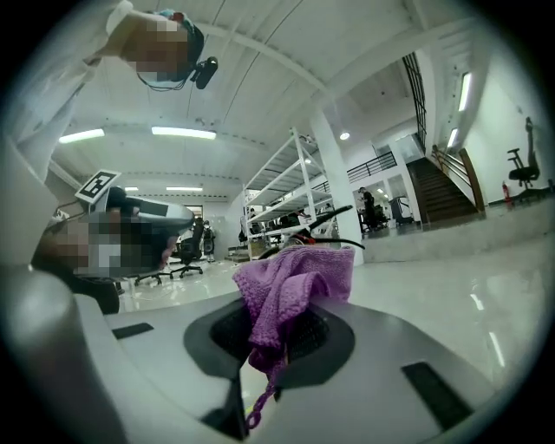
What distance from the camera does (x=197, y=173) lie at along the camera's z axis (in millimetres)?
3705

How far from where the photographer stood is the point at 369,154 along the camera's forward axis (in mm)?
5519

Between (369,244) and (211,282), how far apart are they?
2130mm

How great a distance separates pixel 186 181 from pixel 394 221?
6.600 metres

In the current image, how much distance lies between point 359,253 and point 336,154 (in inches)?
55.24

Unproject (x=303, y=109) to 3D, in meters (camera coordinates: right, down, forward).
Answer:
(0.541, -2.159, 1.984)

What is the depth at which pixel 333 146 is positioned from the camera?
1685mm

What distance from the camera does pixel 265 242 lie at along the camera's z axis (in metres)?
3.019

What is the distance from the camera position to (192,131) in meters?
1.801

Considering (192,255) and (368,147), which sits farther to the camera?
(368,147)

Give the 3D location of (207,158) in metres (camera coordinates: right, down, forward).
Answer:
(-1.842, -1.783, 3.117)

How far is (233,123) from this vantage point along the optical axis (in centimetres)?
221.0

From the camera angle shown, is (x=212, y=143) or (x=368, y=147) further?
(x=368, y=147)

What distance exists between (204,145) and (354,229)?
350.1cm

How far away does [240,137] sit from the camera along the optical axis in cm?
264.0

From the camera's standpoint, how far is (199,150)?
9.002 feet

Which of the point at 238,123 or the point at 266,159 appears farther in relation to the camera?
the point at 266,159
